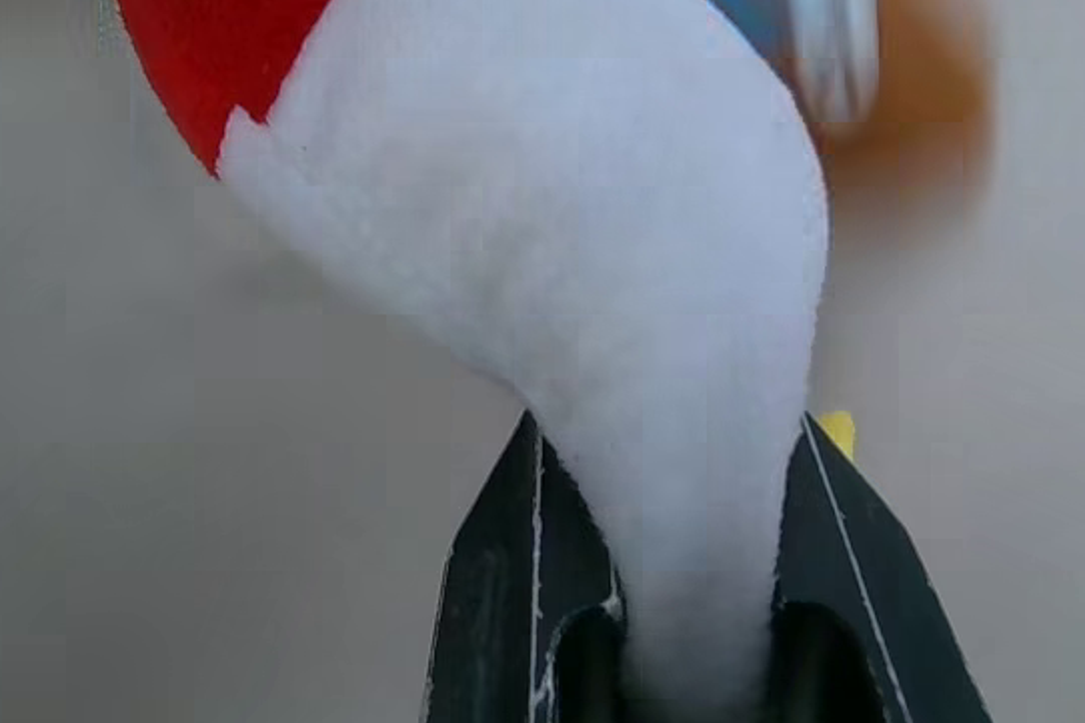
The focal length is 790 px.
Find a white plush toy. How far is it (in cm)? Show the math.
Location: (473, 103)
Opposite edges: (411, 319), (765, 63)
Size in the image = √((765 − 411)² + (319 − 63)²) = 437 px
Real size ≈ 3.9 cm
Distance = focal length × real size / size in the image = 790 × 3.9 / 437 = 7.1 cm
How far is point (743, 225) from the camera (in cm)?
6.2
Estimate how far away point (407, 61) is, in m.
0.067
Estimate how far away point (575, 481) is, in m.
0.064
